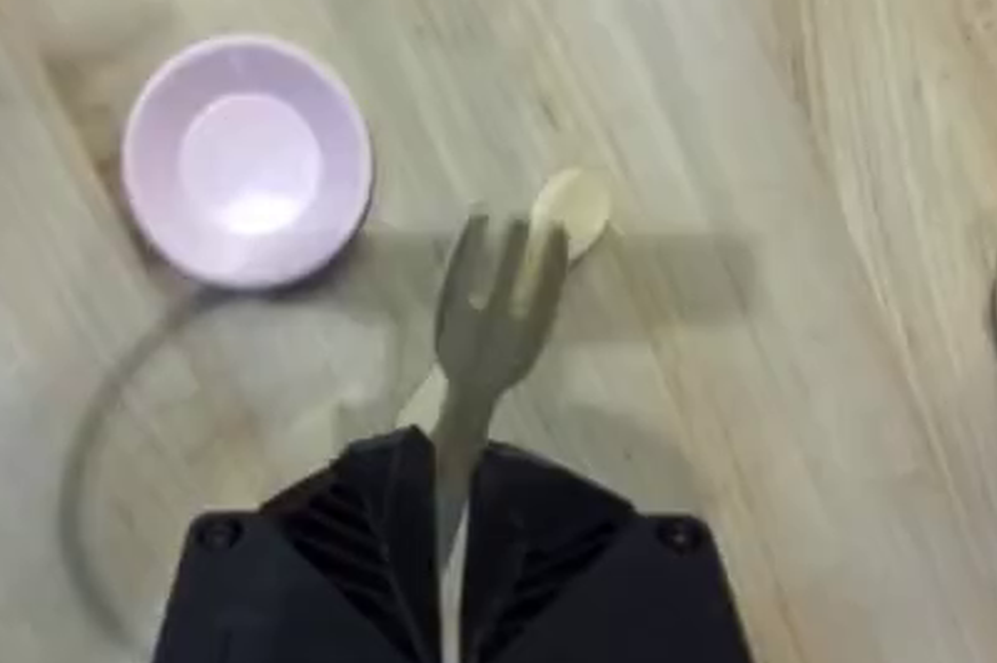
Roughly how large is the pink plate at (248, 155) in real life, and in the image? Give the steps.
Actual size ~ 7.9 cm
Edge pixels: (248, 36), (248, 287)
Size in pixels = 287 - 36 = 251 px
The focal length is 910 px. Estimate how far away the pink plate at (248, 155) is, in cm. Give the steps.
Distance from the camera = focal length * actual size / size in pixels = 910 * 7.9 / 251 = 28.6 cm
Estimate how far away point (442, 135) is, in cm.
30.7
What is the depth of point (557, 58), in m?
0.307
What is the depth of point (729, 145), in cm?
31.5
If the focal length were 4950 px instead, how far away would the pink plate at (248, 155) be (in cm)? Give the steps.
Distance from the camera = focal length * actual size / size in pixels = 4950 * 7.9 / 251 = 155.8 cm
